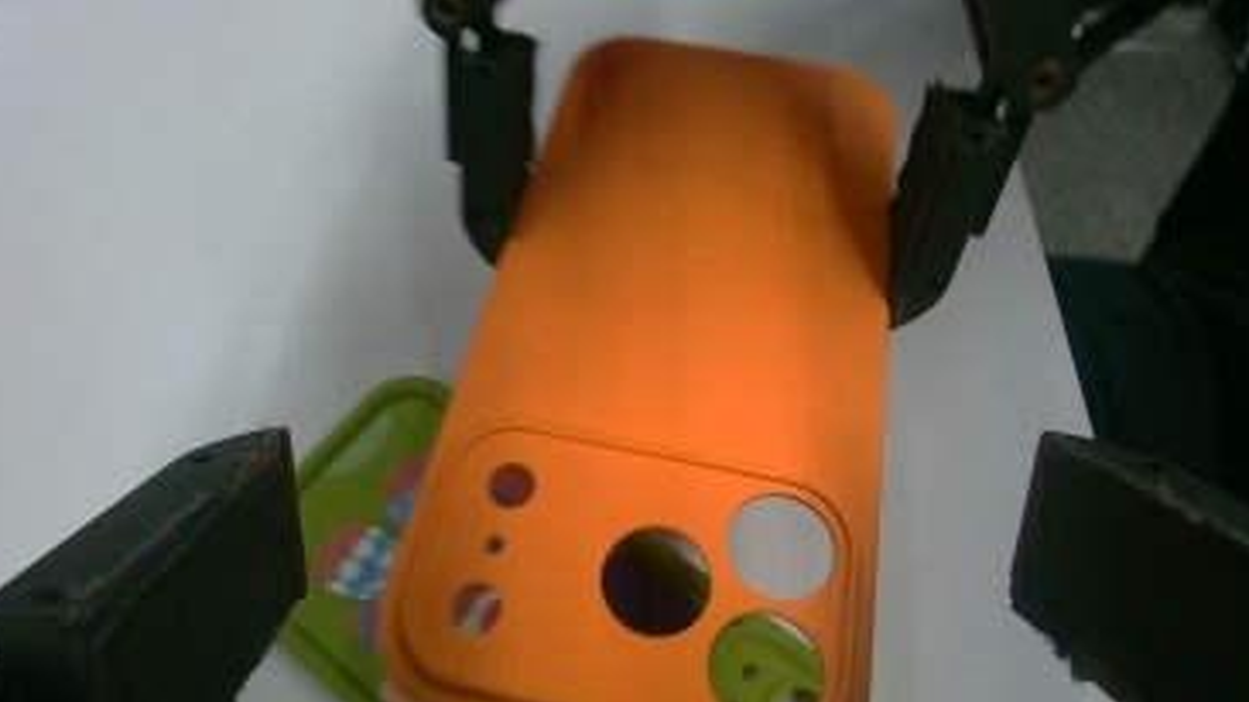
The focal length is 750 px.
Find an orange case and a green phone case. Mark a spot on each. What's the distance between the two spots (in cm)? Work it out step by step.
Orange case: at (672, 388), depth ~ 12.9 cm
Green phone case: at (384, 511), depth ~ 19.1 cm
Difference across the image ~ 7.4 cm
Depth difference = 19.1 - 12.9 = 6.2 cm
Distance = sqrt(difference across the image**2 + depth difference**2) = sqrt(7.4**2 + 6.2**2) = 9.7 cm
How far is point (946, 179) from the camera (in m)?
0.125
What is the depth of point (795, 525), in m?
0.199
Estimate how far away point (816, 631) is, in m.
0.111
